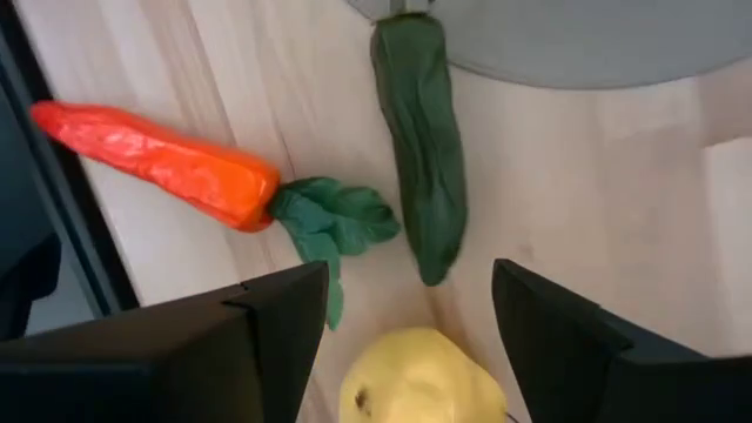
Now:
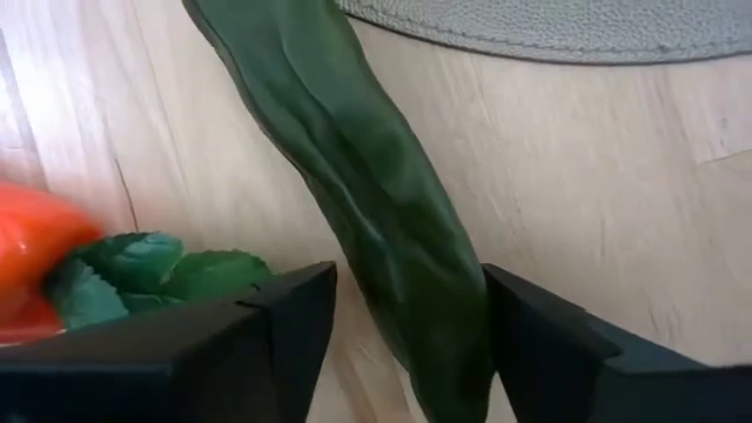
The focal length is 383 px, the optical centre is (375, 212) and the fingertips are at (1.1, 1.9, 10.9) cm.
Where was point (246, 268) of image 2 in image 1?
[368, 195]
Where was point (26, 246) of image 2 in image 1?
[262, 187]
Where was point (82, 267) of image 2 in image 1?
[292, 193]
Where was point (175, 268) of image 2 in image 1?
[332, 195]
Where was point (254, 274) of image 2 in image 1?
[371, 199]
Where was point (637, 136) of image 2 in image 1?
[576, 127]
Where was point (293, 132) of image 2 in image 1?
[409, 128]
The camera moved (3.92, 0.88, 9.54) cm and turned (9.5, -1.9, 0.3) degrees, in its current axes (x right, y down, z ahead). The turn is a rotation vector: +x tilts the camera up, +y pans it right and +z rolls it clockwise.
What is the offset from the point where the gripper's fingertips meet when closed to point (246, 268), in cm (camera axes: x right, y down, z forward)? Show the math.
In image 1: (368, 195)
Lens distortion: small
Corrected for the turn = (368, 195) rotated by (-9.5, 1.9, -0.3) degrees = (381, 259)
Parallax in x = 381 - 246 = 135 px
Pixels from centre = 381 - 375 = 6 px
Depth = (focal length × move right - pixels from centre × move ahead) / parallax = (383 × 3.92 - 6 × 9.54) / 135 = (1501.36 - 57.24) / 135 = 1444.12 / 135 = 10.7 cm
Right of the camera = (x - centre x) × depth / focal length = (246 - 375) × 10.7 / 383 = -3.6 cm
Down from the camera = (y - centre y) × depth / focal length = (268 - 212) × 10.7 / 383 = 1.6 cm
From the fingertips = (right, down, depth) - fingertips = (-3.6, 1.6, 10.7) - (1.1, 1.9, 10.9) = (-4.7, -0.3, -0.2) cm
Would the fingertips close on that exact spot? maybe
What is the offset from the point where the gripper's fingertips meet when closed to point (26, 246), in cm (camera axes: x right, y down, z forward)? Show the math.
In image 1: (262, 187)
Lens distortion: small
Corrected for the turn = (262, 187) rotated by (-9.5, 1.9, -0.3) degrees = (275, 251)
Parallax in x = 275 - 26 = 249 px
Pixels from centre = 275 - 375 = -100 px
Depth = (focal length × move right - pixels from centre × move ahead) / parallax = (383 × 3.92 - (-100) × 9.54) / 249 = (1501.36 - (-954)) / 249 = 2455.36 / 249 = 9.9 cm
Right of the camera = (x - centre x) × depth / focal length = (26 - 375) × 9.9 / 383 = -9.0 cm
Down from the camera = (y - centre y) × depth / focal length = (246 - 212) × 9.9 / 383 = 0.9 cm
From the fingertips = (right, down, depth) - fingertips = (-9.0, 0.9, 9.9) - (1.1, 1.9, 10.9) = (-10.1, -1.0, -1.0) cm
Would the fingertips close on that exact spot? no
